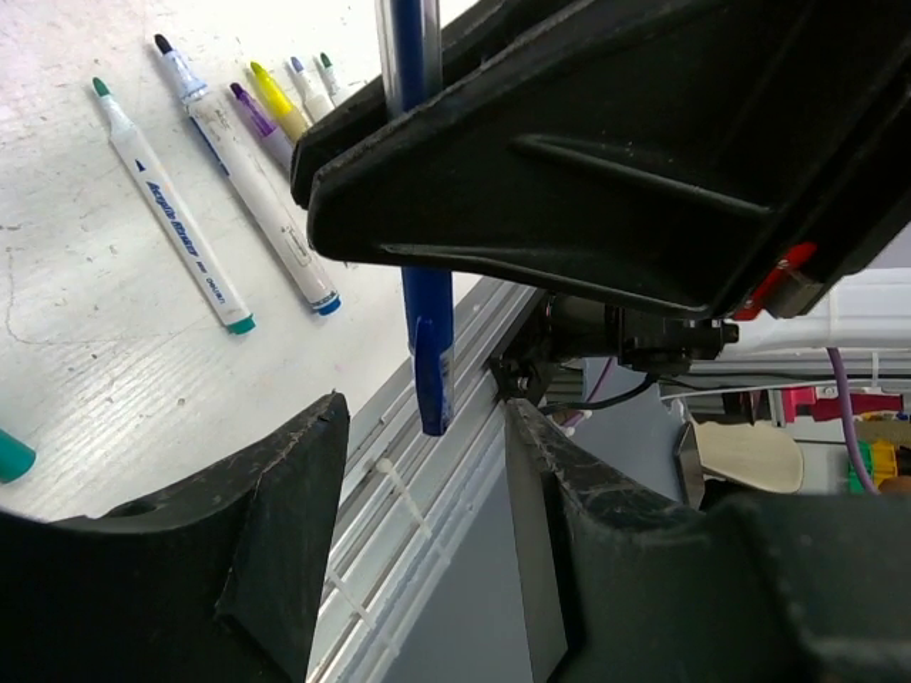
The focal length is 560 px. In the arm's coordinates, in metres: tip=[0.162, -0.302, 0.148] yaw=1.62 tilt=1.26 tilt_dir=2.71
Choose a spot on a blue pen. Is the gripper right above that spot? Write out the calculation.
Blue pen: pixel (406, 22)
Spot straight below the gripper: (425, 409)
Error right in the image ≈ -0.065 m
Error up in the image ≈ 0.052 m
Image right, in the arm's axes = (cos(yaw), sin(yaw)) = (cos(1.62), sin(1.62)) = (-0.049, 0.999)
Image up, in the arm's axes = (-sin(yaw), cos(yaw)) = (-0.999, -0.049)
Move = error right · image right + error up · image up = -0.065 · (-0.049, 0.999) + 0.052 · (-0.999, -0.049) = (-0.049, -0.067) m
Goal = tip + move = (0.162, -0.302) + (-0.049, -0.067) = (0.113, -0.369) m
Length of the move = √((-0.049)² + (-0.067)²) = 0.083 m
Lined up (within 0.02 m)? 0.083 ≥ 0.02, so no
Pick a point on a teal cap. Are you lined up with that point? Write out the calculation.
Teal cap: pixel (238, 327)
Spot straight below the gripper: (425, 409)
Error right in the image ≈ 0.028 m (as if seen from straight overhead; perspective puts the point's pixel left of the landing spot)
Error up in the image ≈ 0.037 m
Image right, in the arm's axes = (cos(yaw), sin(yaw)) = (cos(1.62), sin(1.62)) = (-0.049, 0.999)
Image up, in the arm's axes = (-sin(yaw), cos(yaw)) = (-0.999, -0.049)
Move = error right · image right + error up · image up = 0.028 · (-0.049, 0.999) + 0.037 · (-0.999, -0.049) = (-0.038, 0.026) m
Goal = tip + move = (0.162, -0.302) + (-0.038, 0.026) = (0.124, -0.276) m
Length of the move = √((-0.038)² + 0.026²) = 0.046 m
Lined up (within 0.02 m)? 0.046 ≥ 0.02, so no
